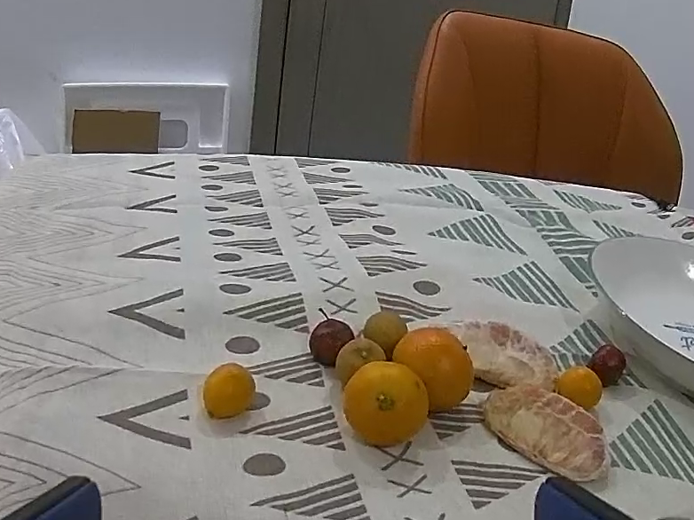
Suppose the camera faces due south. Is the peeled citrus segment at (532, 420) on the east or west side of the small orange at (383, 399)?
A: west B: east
A: west
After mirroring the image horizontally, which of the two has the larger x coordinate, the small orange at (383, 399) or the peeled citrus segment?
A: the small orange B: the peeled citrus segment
A: the small orange
